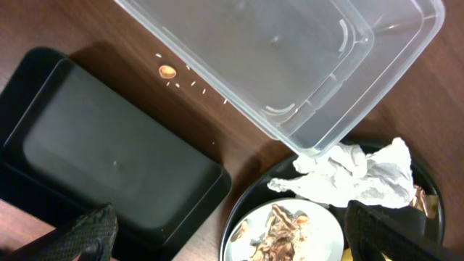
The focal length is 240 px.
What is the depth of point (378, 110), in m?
0.341
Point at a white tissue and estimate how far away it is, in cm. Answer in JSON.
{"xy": [349, 175], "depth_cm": 31.6}
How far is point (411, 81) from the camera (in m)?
0.335
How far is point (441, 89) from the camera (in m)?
0.343
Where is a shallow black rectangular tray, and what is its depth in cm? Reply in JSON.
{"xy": [42, 178], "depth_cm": 31.3}
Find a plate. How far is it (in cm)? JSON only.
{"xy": [324, 245], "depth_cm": 36.8}
